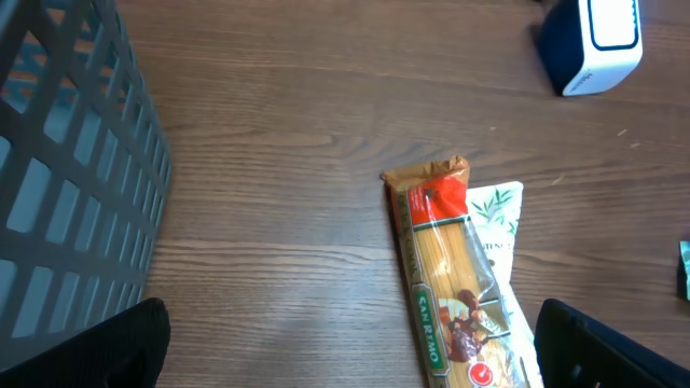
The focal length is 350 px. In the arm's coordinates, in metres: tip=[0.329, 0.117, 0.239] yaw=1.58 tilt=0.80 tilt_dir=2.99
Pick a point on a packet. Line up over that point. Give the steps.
Packet: pixel (458, 308)
Going straight down, the gripper lands at: (300, 317)
Offset right in the image ≈ 0.138 m
Offset up in the image ≈ 0.009 m
Image right, in the arm's axes = (cos(yaw), sin(yaw)) = (cos(1.58), sin(1.58)) = (-0.009, 1.000)
Image up, in the arm's axes = (-sin(yaw), cos(yaw)) = (-1.000, -0.009)
Move = offset right × image right + offset up × image up = 0.138 × (-0.009, 1.000) + 0.009 × (-1.000, -0.009) = (-0.010, 0.138) m
New position = tip + move = (0.329, 0.117) + (-0.010, 0.138) = (0.319, 0.255) m
Distance to move = √((-0.010)² + 0.138²) = 0.138 m
Lined up before moving (within 0.02 m)? 0.138 ≥ 0.02, so no
